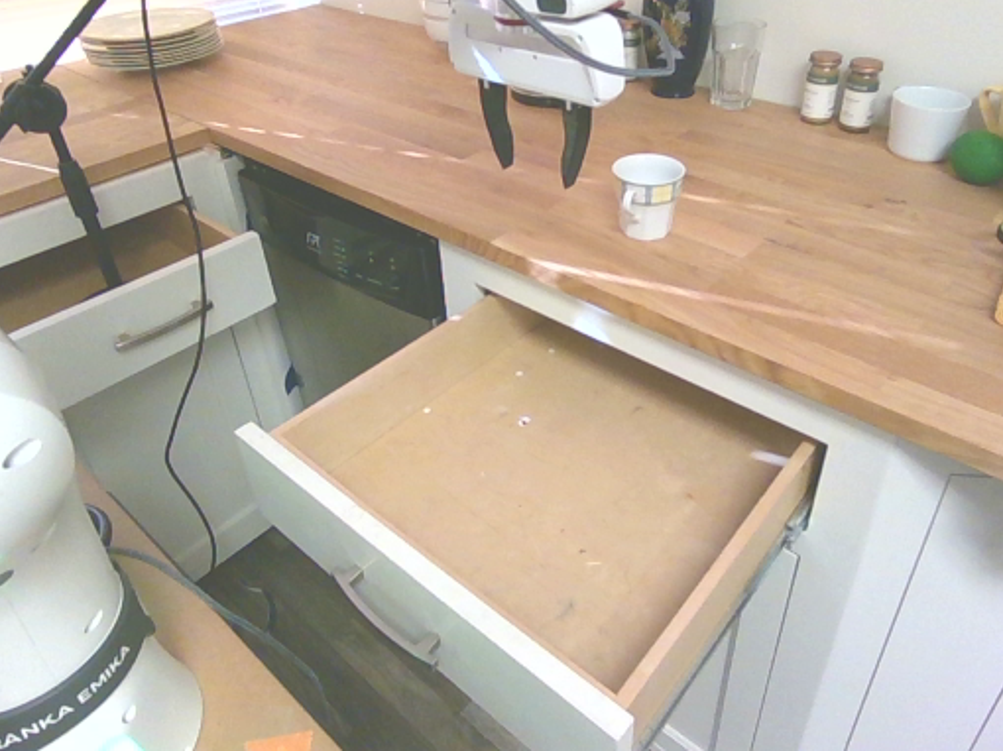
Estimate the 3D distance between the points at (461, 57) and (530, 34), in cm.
10.1
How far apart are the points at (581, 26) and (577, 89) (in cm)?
6.0
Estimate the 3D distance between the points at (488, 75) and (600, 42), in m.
0.146
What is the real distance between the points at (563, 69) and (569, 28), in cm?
4.5
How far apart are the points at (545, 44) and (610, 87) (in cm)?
7.4
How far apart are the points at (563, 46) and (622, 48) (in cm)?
5.2
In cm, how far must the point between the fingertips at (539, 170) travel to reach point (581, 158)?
5.7
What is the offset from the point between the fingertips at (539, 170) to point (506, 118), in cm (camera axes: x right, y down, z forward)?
-3.5, -5.2, -0.4
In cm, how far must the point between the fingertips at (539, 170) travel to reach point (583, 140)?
7.0
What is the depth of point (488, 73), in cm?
76.0
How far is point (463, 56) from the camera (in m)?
0.773
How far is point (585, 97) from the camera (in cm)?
69.2
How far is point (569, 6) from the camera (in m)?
0.640
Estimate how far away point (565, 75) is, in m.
0.695
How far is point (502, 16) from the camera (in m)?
0.698
